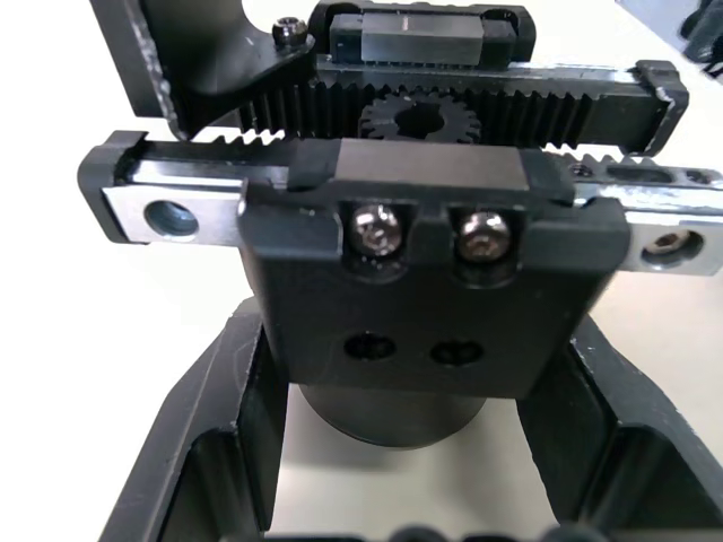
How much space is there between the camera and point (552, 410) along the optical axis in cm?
7.0

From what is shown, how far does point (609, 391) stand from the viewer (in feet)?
0.199

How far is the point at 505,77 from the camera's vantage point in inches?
2.51

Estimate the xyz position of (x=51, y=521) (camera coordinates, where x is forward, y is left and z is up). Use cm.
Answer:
(8.0, 5.5, -4.5)

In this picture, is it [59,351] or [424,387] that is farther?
[59,351]

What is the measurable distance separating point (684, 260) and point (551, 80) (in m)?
0.031

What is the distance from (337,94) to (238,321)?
0.127 ft

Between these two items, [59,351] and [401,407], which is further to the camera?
[59,351]

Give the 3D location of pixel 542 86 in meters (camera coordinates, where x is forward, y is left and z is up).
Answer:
(0.063, -0.026, 0.026)

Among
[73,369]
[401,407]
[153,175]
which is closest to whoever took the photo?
[153,175]

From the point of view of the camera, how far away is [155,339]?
106 millimetres

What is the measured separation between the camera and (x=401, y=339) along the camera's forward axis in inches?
2.20

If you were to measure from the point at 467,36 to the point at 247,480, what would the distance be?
0.235 feet

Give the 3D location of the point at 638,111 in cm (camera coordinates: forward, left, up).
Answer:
(6.4, -4.1, 2.3)

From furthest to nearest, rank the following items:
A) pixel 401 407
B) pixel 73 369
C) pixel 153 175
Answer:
pixel 73 369 > pixel 401 407 > pixel 153 175

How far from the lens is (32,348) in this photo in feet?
0.340

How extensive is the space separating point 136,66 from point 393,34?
0.036 meters

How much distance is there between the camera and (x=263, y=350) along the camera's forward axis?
0.068 meters

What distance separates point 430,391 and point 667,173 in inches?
1.67

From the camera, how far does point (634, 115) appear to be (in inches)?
2.53

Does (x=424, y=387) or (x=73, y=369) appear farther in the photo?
(x=73, y=369)

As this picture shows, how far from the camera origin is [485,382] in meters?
0.060
